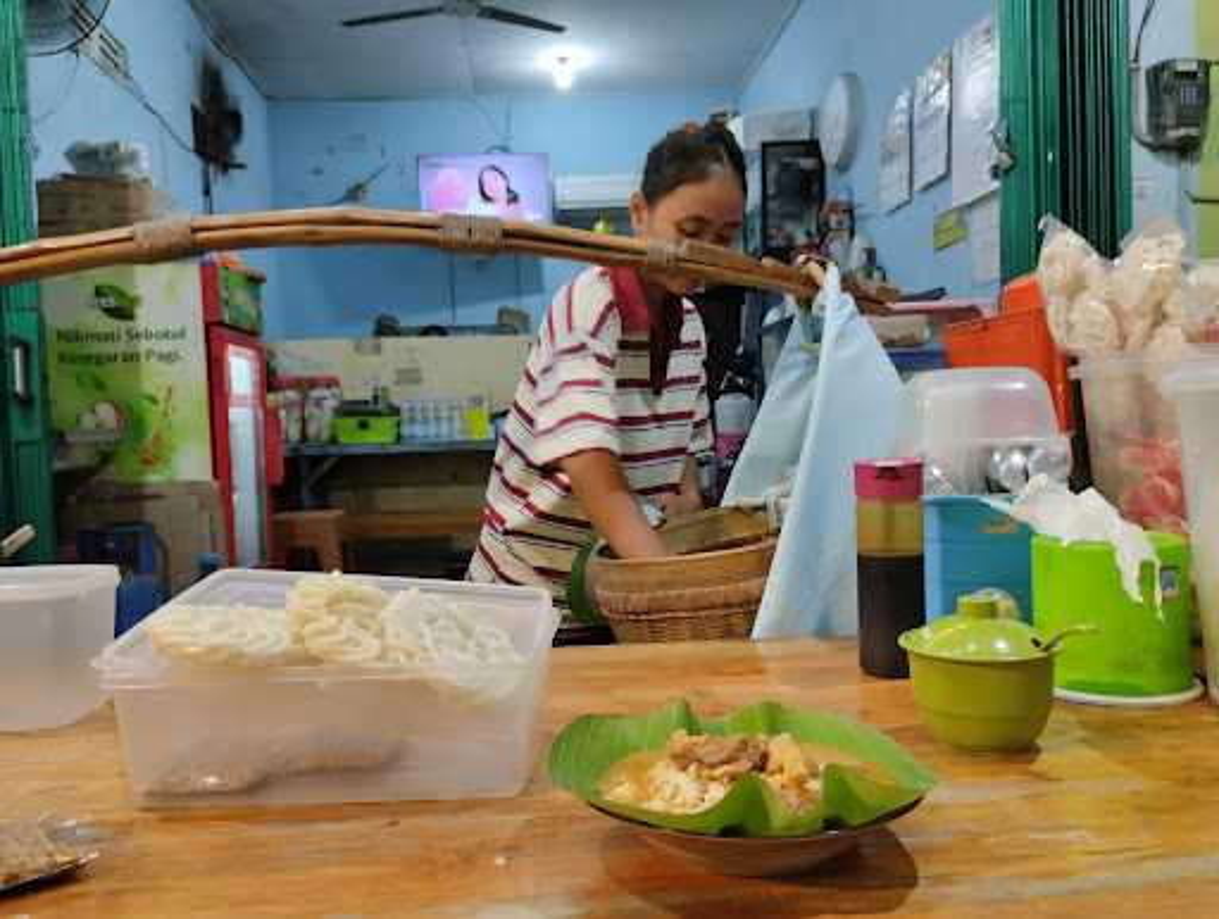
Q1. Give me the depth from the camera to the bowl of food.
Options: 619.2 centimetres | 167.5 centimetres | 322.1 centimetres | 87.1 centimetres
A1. 87.1 centimetres

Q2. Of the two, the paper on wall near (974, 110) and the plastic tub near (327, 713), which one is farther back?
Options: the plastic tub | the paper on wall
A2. the paper on wall

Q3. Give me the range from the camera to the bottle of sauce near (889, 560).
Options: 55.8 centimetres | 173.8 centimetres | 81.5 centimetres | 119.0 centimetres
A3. 119.0 centimetres

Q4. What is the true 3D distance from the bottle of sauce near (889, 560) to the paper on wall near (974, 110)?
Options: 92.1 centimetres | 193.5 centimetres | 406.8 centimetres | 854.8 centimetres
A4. 193.5 centimetres

